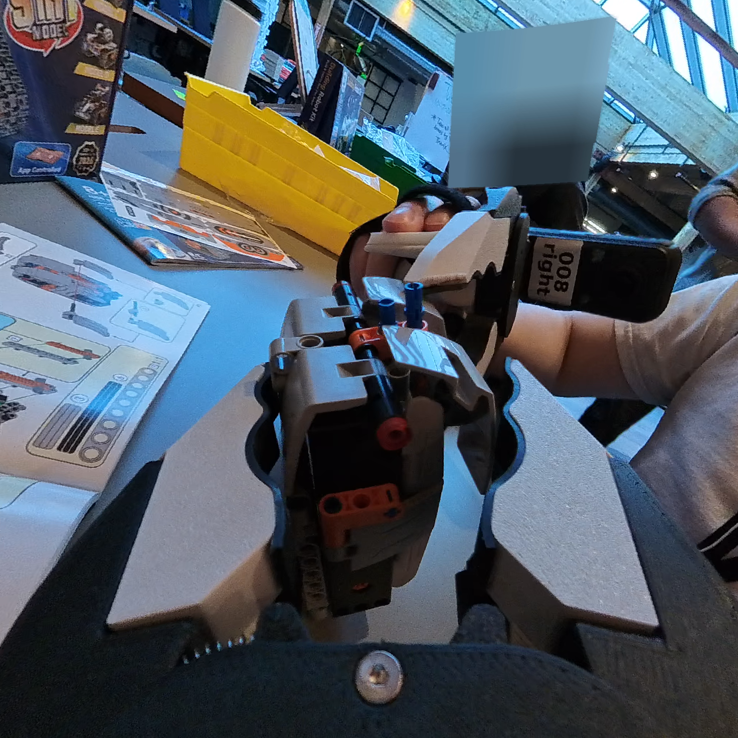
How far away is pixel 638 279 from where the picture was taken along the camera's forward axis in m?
0.219

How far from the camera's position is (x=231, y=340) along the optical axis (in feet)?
0.954

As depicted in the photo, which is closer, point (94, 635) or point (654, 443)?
point (94, 635)

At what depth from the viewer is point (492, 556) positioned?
2.64 inches

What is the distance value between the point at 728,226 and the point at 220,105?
119.5cm

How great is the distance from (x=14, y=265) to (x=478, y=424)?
0.914 ft

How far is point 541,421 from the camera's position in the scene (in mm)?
97

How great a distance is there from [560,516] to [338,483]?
56mm

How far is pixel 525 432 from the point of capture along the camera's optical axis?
94mm

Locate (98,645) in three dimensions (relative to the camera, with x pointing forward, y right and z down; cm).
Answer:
(5.7, -3.8, 4.0)

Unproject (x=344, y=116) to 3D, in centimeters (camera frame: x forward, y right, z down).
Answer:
(123.1, -6.1, -72.5)

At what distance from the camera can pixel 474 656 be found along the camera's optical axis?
0.049 meters

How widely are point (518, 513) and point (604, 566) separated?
0.016 m

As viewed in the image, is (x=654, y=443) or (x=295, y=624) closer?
(x=295, y=624)

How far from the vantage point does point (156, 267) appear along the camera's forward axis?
0.324m

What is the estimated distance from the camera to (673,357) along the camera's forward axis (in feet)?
1.215

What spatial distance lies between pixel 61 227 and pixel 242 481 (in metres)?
0.315

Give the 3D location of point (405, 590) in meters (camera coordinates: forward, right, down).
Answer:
(0.186, 0.019, 0.108)

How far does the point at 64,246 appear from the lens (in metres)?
0.288

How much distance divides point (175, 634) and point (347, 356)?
2.89 inches
